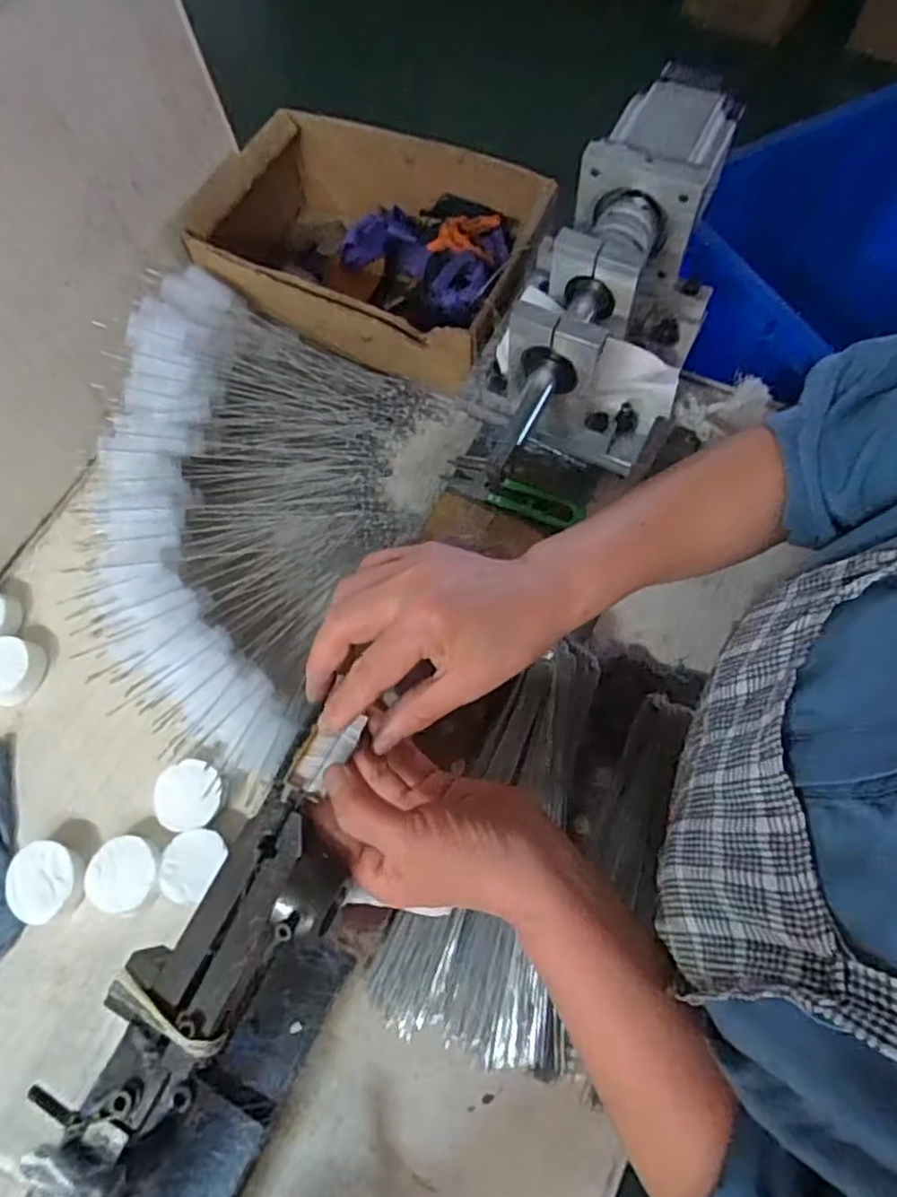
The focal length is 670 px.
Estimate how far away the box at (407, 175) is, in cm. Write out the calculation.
Endpoints: (221, 165), (514, 297)
True size: about 29.7 cm
Size in pixels = sqrt((514 - 221)^2 + (297 - 165)^2) = 321 px
Distance = focal length * true size / size in pixels = 670 * 29.7 / 321 = 62.0 cm
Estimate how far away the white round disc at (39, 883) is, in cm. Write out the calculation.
Endpoints: (42, 840), (42, 925)
True size: about 5.9 cm
Size in pixels = 925 - 840 = 85 px
Distance = focal length * true size / size in pixels = 670 * 5.9 / 85 = 46.5 cm
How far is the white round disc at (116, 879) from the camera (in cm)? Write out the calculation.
Endpoints: (121, 836), (121, 914)
True size: about 5.4 cm
Size in pixels = 914 - 836 = 78 px
Distance = focal length * true size / size in pixels = 670 * 5.4 / 78 = 46.4 cm
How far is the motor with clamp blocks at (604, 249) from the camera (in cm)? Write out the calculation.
Endpoints: (689, 74), (559, 455)
True size: about 29.7 cm
Size in pixels = sqrt((689 - 559)^2 + (455 - 74)^2) = 403 px
Distance = focal length * true size / size in pixels = 670 * 29.7 / 403 = 49.4 cm
